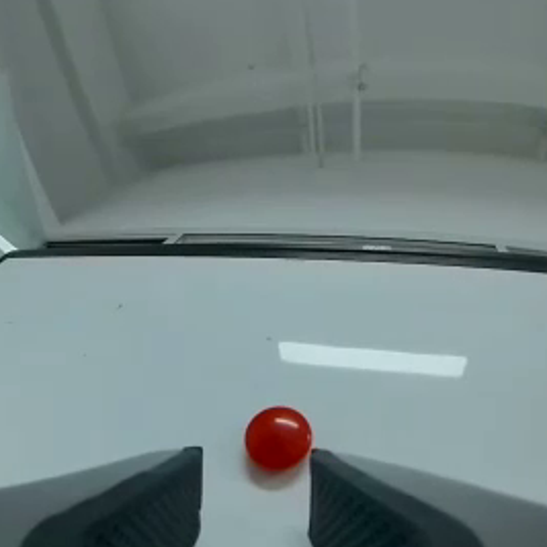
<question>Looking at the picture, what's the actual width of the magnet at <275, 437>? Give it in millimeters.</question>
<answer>Something like 29 mm.</answer>
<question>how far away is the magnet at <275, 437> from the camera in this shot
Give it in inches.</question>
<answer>4.8 in from the camera.</answer>
